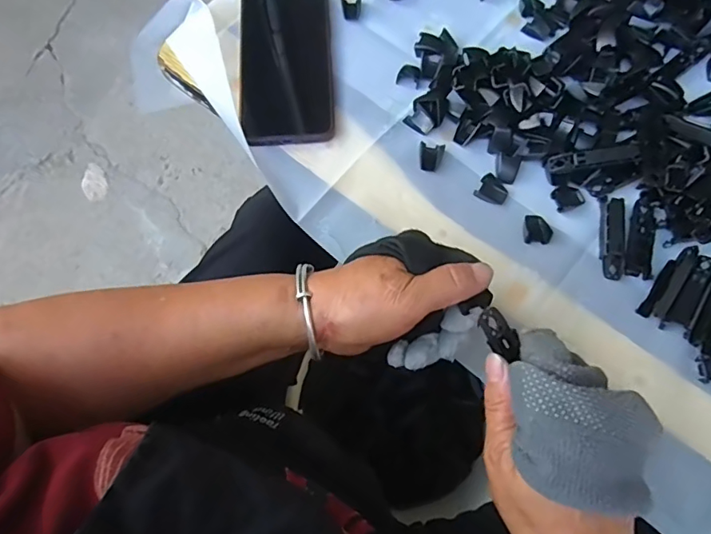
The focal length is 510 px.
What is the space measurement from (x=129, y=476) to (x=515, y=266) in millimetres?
279

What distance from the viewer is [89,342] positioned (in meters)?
0.281

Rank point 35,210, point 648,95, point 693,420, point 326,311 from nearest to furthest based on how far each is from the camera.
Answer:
point 326,311, point 693,420, point 648,95, point 35,210

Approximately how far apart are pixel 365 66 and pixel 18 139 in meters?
0.814

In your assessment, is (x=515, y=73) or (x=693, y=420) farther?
(x=515, y=73)

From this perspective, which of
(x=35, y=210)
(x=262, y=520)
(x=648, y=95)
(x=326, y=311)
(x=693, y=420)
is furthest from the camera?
(x=35, y=210)

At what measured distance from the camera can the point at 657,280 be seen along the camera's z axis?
0.367 meters

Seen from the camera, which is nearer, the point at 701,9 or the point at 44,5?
the point at 701,9

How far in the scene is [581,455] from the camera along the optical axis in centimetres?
24.4

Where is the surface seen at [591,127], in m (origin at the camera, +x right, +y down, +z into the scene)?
(0.189, -0.111, 0.408)

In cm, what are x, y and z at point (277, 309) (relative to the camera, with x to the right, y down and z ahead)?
(-4.5, 2.4, 29.2)

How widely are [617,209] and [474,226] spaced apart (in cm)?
10.7

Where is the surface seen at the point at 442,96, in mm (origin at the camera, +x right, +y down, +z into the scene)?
(71, -138, 412)

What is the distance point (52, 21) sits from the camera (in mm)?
1034

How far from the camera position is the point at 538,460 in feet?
0.809

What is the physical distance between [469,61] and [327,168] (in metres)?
0.144

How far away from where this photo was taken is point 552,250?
0.378m

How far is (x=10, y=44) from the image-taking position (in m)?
1.015

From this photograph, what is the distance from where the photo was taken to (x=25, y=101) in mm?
978

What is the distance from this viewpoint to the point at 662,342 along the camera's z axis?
35.5 centimetres

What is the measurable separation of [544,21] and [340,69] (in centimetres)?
18.2

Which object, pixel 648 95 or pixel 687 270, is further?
pixel 648 95

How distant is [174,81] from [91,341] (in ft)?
0.903
